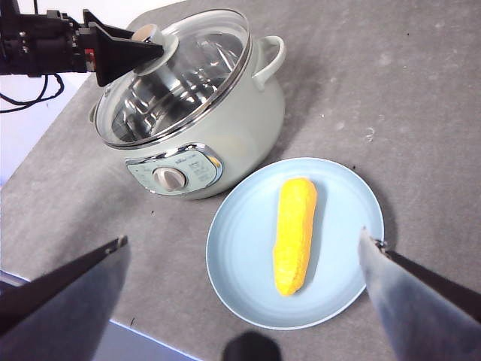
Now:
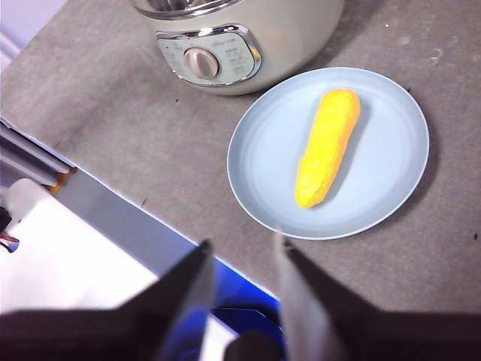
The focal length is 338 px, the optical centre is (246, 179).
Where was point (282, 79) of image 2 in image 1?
[244, 176]
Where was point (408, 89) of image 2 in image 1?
[353, 167]
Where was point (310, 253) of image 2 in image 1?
[302, 342]
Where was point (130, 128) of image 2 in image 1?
hidden
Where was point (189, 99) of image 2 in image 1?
[163, 209]
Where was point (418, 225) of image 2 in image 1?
hidden
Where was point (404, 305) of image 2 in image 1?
out of view
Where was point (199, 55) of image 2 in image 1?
[166, 172]
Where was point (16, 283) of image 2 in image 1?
out of view
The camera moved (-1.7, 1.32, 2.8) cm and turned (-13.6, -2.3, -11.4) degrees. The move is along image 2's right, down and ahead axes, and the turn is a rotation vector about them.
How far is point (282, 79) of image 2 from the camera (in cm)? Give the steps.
In image 1: (244, 176)
Lens distortion: small
Without the rotation = (244, 176) rotated by (13.6, 2.3, 11.4) degrees = (267, 96)
Parallax in y = 96 - 79 = 17 px
Pixels from centre = 96 - 179 = -83 px
Depth = (focal length * move down - pixels from centre * move ahead) / parallax = (338 * 1.32 - (-83) * 2.8) / 17 = (446.16 - (-232.4)) / 17 = 678.56 / 17 = 39.9 cm
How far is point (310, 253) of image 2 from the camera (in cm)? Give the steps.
In image 1: (302, 342)
Lens distortion: small
Without the rotation = (302, 342) rotated by (13.6, 2.3, 11.4) degrees = (288, 261)
Parallax in x = 288 - 310 = -22 px
Pixels from centre = 288 - 246 = 42 px
Depth = (focal length * move right - pixels from centre * move ahead) / parallax = (338 * (-1.7) - 42 * 2.8) / (-22) = (-574.6 - 117.6) / (-22) = -692.2 / (-22) = 31.5 cm
